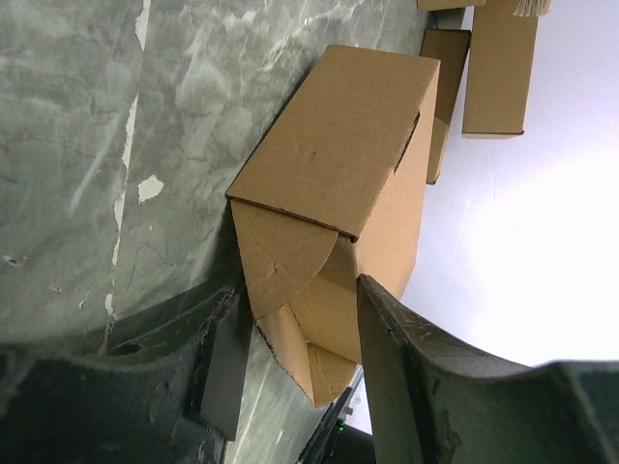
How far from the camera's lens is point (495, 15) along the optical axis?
38.1cm

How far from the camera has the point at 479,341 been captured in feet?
2.204

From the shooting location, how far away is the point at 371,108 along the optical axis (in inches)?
5.72

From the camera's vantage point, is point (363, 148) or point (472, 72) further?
point (472, 72)

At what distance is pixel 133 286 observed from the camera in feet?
0.336

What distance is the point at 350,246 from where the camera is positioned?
0.402 ft

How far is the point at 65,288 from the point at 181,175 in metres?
0.043

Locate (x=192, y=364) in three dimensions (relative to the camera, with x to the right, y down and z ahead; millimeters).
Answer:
(-25, 29, 83)

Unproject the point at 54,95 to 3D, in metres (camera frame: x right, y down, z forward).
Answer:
(-0.048, -0.026, 0.071)

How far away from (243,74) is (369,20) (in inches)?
6.07

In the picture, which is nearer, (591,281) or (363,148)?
(363,148)

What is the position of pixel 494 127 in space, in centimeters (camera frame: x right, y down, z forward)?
(19.9, -11.5, 40.3)

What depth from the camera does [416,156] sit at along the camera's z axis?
16.7cm

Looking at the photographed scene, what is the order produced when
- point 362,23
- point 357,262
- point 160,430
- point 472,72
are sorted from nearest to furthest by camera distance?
1. point 160,430
2. point 357,262
3. point 362,23
4. point 472,72

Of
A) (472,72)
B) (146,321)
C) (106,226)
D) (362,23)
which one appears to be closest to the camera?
(106,226)

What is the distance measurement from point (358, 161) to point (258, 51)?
52 mm

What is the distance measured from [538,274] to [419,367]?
2.198 ft

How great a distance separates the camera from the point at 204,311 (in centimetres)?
10.9

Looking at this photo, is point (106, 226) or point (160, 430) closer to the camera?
point (160, 430)

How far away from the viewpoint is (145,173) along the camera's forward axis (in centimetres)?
9.7

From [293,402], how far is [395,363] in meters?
0.231

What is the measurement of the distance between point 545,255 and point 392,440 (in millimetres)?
648

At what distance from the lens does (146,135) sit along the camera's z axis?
0.094 metres
